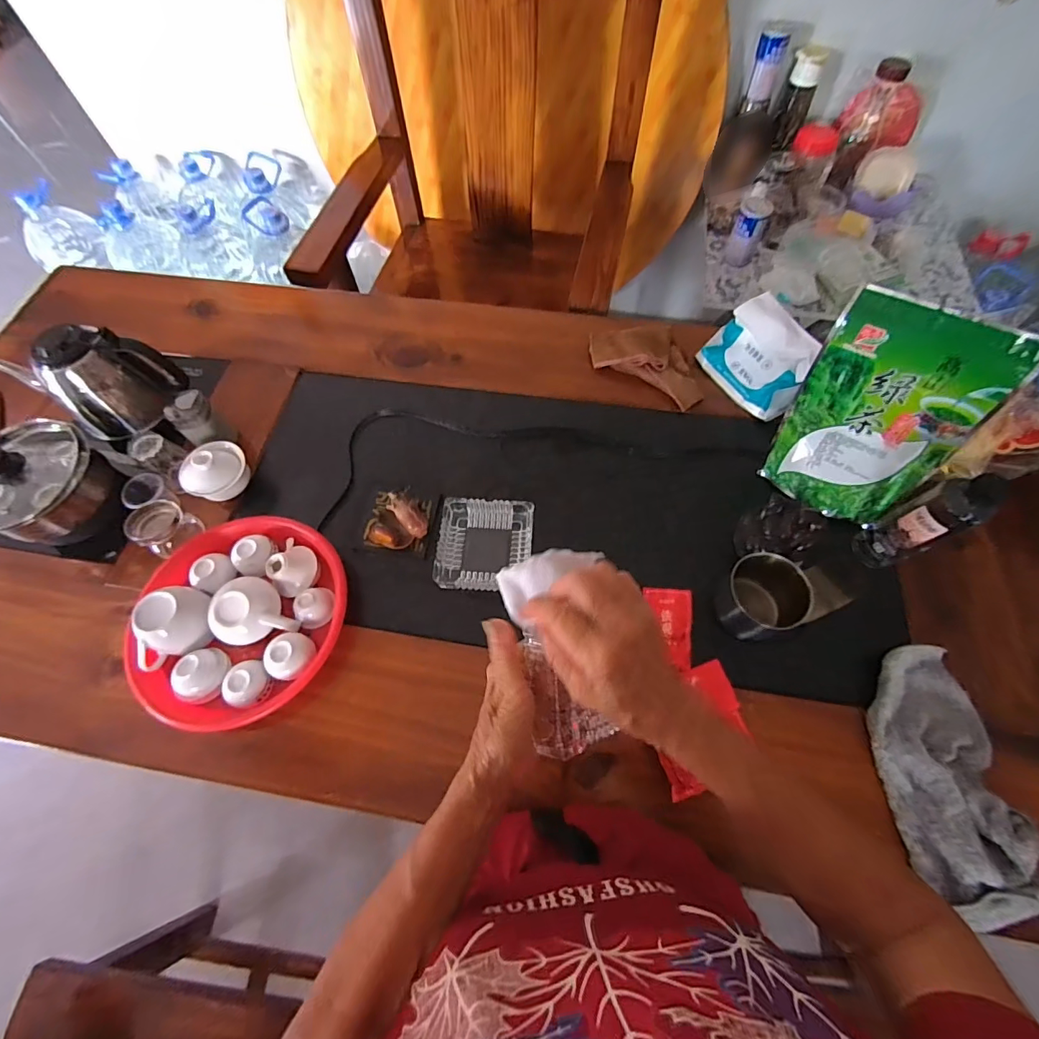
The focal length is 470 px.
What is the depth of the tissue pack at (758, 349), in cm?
68.5
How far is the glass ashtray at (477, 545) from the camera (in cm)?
62.1
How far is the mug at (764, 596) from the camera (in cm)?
54.3
